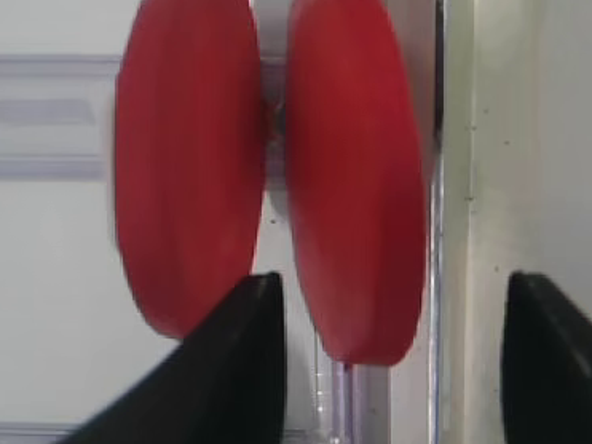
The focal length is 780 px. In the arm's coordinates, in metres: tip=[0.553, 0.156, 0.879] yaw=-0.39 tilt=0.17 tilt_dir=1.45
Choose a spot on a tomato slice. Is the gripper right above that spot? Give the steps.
Tomato slice: pixel (353, 174)
Where the gripper would land: (398, 265)
Error right in the image ~ -0.008 m
Error up in the image ~ 0.014 m
Image right, in the arm's axes = (cos(yaw), sin(yaw)) = (cos(-0.39), sin(-0.39)) = (0.925, -0.380)
Image up, in the arm's axes = (-sin(yaw), cos(yaw)) = (0.380, 0.925)
Move = error right * image right + error up * image up = -0.008 * (0.925, -0.380) + 0.014 * (0.380, 0.925) = (-0.002, 0.016) m
Goal = tip + move = (0.553, 0.156) + (-0.002, 0.016) = (0.551, 0.172) m
Length of the move = sqrt((-0.002)**2 + 0.016**2) = 0.016 m
Lined up (within 0.02 m)? 0.016 < 0.02, so yes
